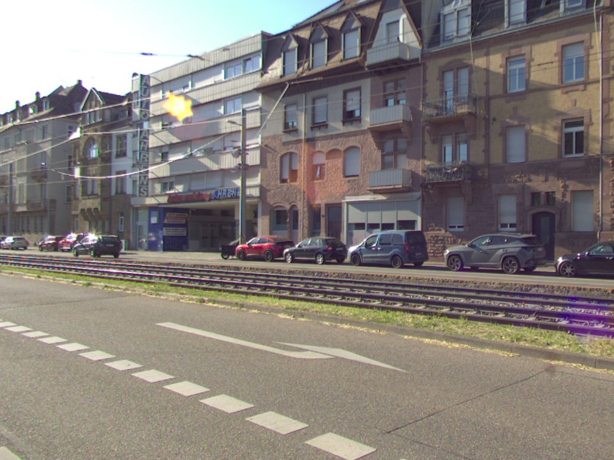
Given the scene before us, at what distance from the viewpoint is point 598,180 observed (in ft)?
79.4

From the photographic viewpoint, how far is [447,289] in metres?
15.6

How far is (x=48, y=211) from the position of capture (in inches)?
2824

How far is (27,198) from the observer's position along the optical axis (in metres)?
75.3

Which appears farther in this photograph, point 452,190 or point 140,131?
point 140,131

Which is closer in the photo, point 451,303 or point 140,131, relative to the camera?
point 451,303

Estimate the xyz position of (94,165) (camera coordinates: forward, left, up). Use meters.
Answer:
(61.00, 21.27, 6.38)

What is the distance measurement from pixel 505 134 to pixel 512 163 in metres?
1.53

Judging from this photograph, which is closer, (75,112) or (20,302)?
(20,302)

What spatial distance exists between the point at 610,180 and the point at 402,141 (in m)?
12.4

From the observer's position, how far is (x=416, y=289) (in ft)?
47.9

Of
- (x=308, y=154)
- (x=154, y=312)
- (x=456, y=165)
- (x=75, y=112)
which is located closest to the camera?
(x=154, y=312)

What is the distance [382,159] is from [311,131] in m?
6.52

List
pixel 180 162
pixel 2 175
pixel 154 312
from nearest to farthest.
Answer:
pixel 154 312 → pixel 180 162 → pixel 2 175

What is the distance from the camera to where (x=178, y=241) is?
53862 mm

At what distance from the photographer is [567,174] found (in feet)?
83.0

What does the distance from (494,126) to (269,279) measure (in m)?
15.6

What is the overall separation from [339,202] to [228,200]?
1187 cm

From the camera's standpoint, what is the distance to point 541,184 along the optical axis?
26216 mm

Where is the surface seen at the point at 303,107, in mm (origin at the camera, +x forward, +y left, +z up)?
(38773, 113, 8073)

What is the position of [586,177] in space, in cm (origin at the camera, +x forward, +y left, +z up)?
(2458, -1276, 233)

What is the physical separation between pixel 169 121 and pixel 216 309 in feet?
144

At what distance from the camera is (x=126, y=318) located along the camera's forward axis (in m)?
10.1
